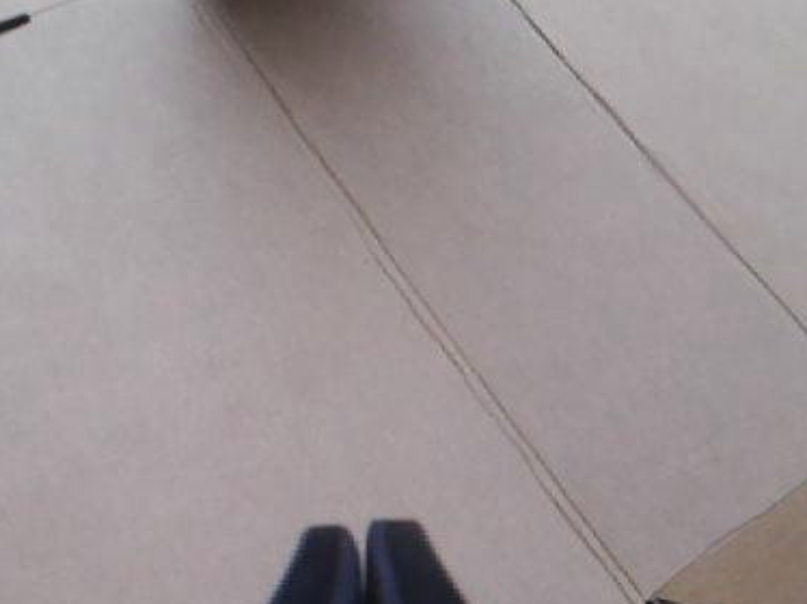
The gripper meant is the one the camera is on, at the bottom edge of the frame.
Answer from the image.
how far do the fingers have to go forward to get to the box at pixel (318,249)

248 mm

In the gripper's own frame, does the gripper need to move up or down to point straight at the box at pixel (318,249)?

down

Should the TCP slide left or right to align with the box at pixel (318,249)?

left

